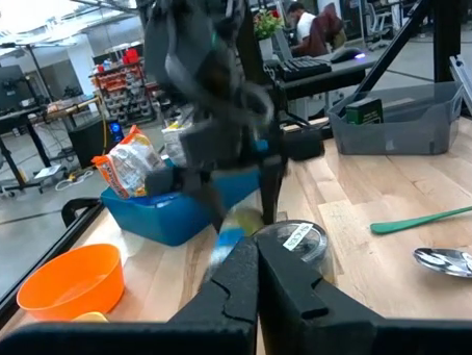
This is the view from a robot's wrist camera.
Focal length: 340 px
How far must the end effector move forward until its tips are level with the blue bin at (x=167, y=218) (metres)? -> 0.323
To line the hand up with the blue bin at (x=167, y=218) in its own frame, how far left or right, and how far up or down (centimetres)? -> 8.5 left, 13.7 down
